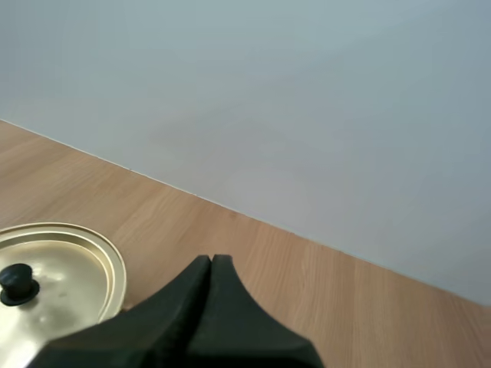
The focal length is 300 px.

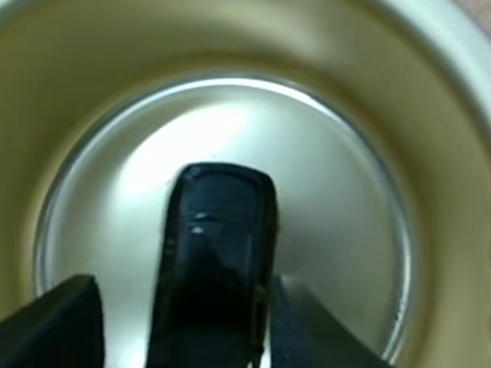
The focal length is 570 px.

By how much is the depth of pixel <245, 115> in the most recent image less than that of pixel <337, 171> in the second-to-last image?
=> 239mm
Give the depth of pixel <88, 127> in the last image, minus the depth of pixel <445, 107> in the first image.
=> -156mm
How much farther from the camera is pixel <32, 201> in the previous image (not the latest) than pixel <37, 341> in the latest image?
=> 347mm
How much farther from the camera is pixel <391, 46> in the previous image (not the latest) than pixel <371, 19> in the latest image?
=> 199mm
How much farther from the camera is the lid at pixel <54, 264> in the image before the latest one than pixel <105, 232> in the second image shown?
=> 99mm
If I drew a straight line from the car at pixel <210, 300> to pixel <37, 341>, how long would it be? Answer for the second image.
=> 40mm
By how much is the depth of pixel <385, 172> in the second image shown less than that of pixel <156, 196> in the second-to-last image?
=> 325mm
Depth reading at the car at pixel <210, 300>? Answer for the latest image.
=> 120mm
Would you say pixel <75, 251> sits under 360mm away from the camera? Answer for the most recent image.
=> Yes
